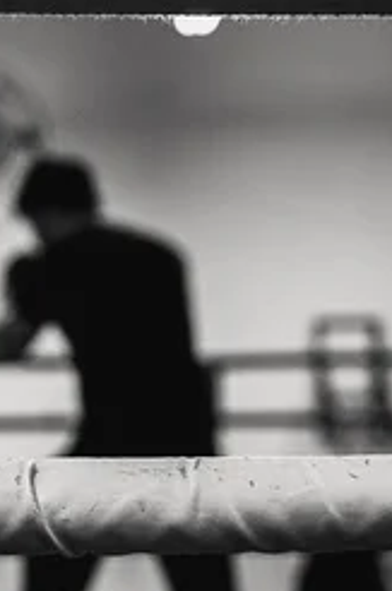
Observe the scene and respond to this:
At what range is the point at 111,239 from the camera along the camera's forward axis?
8.23 feet

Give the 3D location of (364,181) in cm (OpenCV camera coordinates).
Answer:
(85, -58, 616)

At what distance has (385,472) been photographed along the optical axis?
1058mm

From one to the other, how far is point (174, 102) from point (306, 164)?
0.75m

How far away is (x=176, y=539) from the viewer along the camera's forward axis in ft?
3.34

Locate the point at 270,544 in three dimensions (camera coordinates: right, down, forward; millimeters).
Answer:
(62, 209, 1023)

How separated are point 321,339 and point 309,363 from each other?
0.30 m

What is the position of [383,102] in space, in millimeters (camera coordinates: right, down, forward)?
(961, -998, 6209)

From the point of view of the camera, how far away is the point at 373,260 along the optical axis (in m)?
6.15

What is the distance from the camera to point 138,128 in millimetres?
6046

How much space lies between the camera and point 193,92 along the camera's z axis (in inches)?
240

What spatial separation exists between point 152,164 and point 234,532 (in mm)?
5100

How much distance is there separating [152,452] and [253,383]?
11.6ft

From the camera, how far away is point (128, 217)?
19.5 feet

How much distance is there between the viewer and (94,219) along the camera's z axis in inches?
101

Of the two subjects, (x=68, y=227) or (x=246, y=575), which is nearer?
(x=68, y=227)

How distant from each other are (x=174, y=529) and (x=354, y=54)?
17.9 feet

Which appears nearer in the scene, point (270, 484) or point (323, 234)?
point (270, 484)

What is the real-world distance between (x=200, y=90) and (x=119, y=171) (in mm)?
605

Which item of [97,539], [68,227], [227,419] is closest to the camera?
[97,539]

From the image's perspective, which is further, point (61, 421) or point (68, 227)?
point (61, 421)

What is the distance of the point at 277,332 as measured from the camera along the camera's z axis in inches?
239

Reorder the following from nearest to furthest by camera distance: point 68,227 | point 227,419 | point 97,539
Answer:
1. point 97,539
2. point 68,227
3. point 227,419
